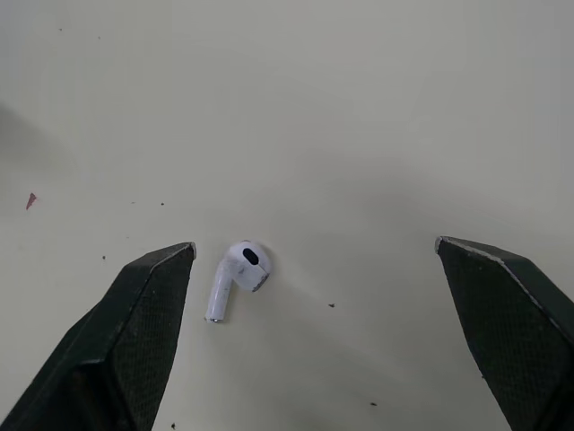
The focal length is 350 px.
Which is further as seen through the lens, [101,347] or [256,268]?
[256,268]

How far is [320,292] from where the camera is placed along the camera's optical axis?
0.132 metres

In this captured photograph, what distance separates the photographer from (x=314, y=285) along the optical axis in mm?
132

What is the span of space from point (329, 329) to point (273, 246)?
0.037m

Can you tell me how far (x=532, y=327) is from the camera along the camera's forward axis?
6.4 centimetres

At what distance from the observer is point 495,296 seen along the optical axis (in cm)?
7.5

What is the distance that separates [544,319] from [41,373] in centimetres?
8.6

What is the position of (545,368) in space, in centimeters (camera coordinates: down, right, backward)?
(2.7, 4.6, -6.1)

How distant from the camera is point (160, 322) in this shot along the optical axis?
0.076 meters

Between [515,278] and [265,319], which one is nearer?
[515,278]

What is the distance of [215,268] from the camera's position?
137 millimetres

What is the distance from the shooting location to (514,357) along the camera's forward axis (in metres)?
0.069

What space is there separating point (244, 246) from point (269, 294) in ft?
0.068

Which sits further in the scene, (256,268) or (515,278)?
(256,268)

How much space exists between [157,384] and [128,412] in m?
0.011

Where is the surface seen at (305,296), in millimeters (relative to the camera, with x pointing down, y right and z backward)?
(30, 6, -132)

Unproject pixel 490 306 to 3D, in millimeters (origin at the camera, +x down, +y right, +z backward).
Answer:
(20, 44, -76)

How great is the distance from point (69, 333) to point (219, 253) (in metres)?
0.077

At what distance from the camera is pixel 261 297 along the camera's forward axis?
0.132 meters

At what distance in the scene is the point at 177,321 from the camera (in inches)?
3.39
